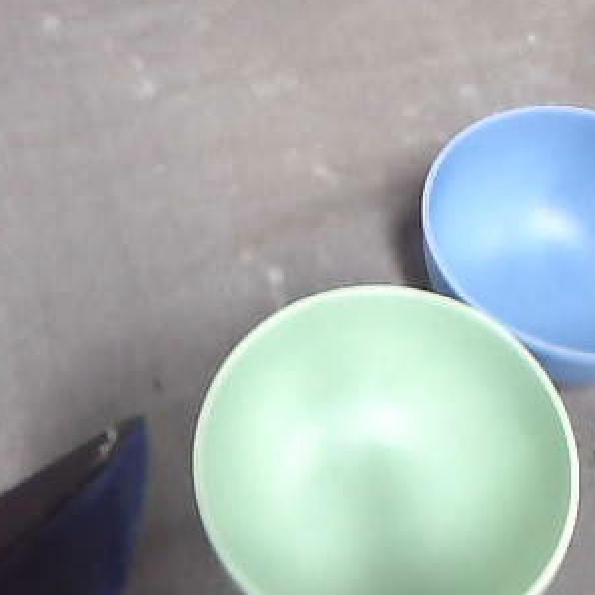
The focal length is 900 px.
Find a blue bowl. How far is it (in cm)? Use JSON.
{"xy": [570, 224], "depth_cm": 49.2}
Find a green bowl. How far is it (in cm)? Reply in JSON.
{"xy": [388, 450], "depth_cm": 41.7}
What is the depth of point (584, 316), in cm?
46.5
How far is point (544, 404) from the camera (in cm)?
37.0
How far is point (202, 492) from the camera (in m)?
0.337
